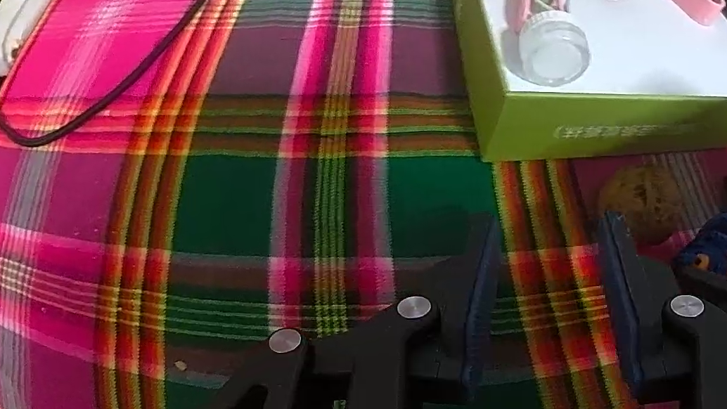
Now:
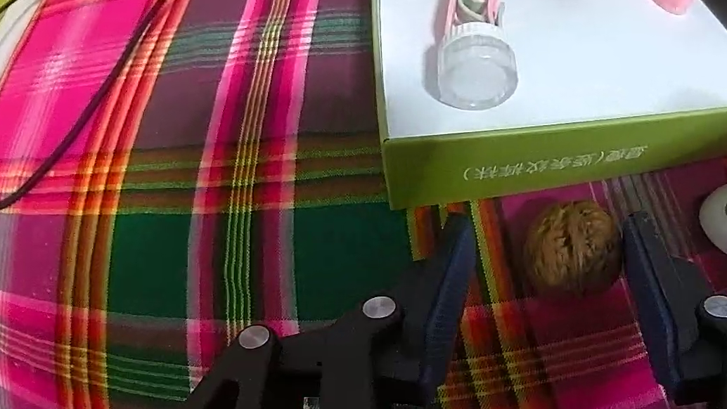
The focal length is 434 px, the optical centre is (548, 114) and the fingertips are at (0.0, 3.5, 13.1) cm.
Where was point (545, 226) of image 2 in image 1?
[622, 181]
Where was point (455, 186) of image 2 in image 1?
[547, 142]
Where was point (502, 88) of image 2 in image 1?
[575, 68]
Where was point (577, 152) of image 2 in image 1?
[643, 123]
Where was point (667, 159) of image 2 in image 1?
[706, 140]
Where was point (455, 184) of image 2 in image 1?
[547, 140]
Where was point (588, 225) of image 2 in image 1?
[658, 182]
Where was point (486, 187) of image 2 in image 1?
[571, 146]
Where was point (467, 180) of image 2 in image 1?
[557, 137]
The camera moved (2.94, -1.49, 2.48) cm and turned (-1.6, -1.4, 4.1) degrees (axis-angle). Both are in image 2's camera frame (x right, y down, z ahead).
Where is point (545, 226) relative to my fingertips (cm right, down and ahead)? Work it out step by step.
Same point in image 1: (622, 181)
Lens distortion: small
Corrected for the turn = (622, 181) rotated by (1.6, 1.4, -4.1) degrees = (637, 163)
Shift in x = 637 − 545 = 92 px
Pixels from centre = 637 − 548 = 89 px
Depth = (focal length × move right − pixels from centre × move ahead) ÷ shift = (434 × 2.94 − 89 × 2.48) ÷ 92 = (1275.96 − 220.72) ÷ 92 = 1055.24 ÷ 92 = 11.5 cm
Right of the camera = (x − centre x) × depth ÷ focal length = (545 − 548) × 11.5 ÷ 434 = -0.1 cm
Down from the camera = (y − centre y) × depth ÷ focal length = (226 − 114) × 11.5 ÷ 434 = 3.0 cm
From the fingertips = (right, down, depth) − fingertips = (-0.1, 3.0, 11.5) − (0.0, 3.5, 13.1) = (-0.1, -0.5, -1.6) cm
Between the fingers? yes
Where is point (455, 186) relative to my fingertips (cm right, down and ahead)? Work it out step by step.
Same point in image 1: (547, 142)
Lens distortion: small
Corrected for the turn = (547, 142) rotated by (1.6, 1.4, -4.1) degrees = (559, 129)
Shift in x = 559 − 455 = 104 px
Pixels from centre = 559 − 548 = 11 px
Depth = (focal length × move right − pixels from centre × move ahead) ÷ shift = (434 × 2.94 − 11 × 2.48) ÷ 104 = (1275.96 − 27.28) ÷ 104 = 1248.68 ÷ 104 = 12.0 cm
Right of the camera = (x − centre x) × depth ÷ focal length = (455 − 548) × 12.0 ÷ 434 = -2.6 cm
Down from the camera = (y − centre y) × depth ÷ focal length = (186 − 114) × 12.0 ÷ 434 = 2.0 cm
From the fingertips = (right, down, depth) − fingertips = (-2.6, 2.0, 12.0) − (0.0, 3.5, 13.1) = (-2.6, -1.5, -1.1) cm
Between the fingers? maybe
